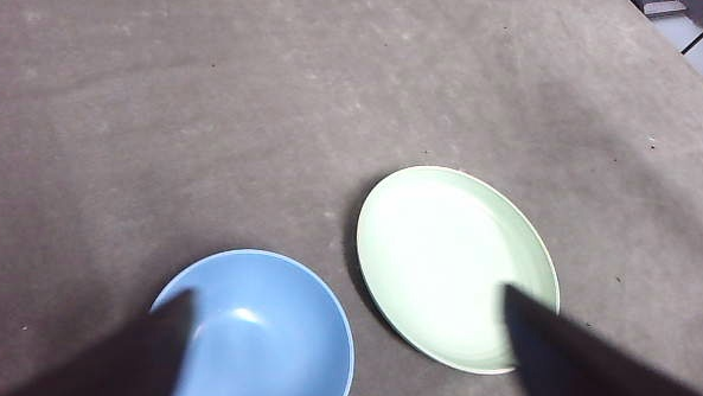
**Measure the gap from the fingertips to the green plate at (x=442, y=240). (in inches) Number only.**
16

**How much do the fingers need to go left or right to get in line with the blue bowl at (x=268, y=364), in inches?**
left: 2

**What is the up/down distance the TCP must travel in the tool frame to align with the blue bowl, in inches?**
down: 8

**I need the approach-axis distance from the fingertips to the blue bowl. (in inches) Number only.**
8

